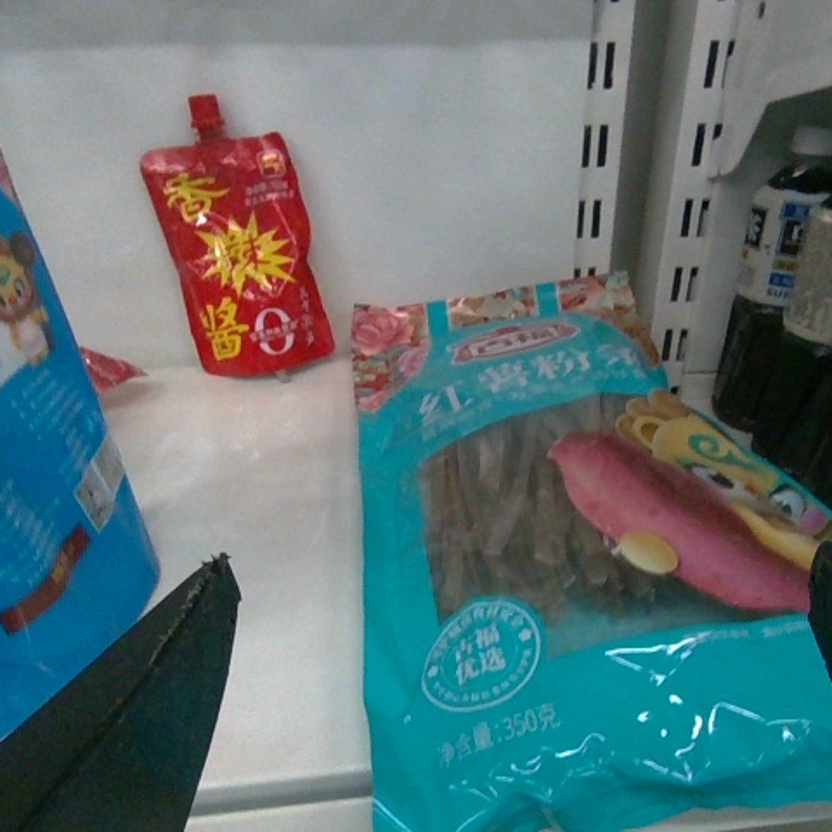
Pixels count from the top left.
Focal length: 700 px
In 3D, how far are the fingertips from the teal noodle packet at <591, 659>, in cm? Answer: approximately 13 centimetres
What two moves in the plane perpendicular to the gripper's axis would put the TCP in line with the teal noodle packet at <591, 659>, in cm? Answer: right by 3 centimetres, down by 10 centimetres
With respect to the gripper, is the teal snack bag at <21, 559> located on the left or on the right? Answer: left
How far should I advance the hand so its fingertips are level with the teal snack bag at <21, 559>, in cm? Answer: approximately 10 centimetres
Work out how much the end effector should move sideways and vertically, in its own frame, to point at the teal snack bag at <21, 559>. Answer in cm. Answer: left by 15 centimetres, down by 8 centimetres
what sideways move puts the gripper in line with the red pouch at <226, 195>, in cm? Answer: left by 15 centimetres
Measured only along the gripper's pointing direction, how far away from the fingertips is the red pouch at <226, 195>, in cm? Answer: approximately 38 centimetres
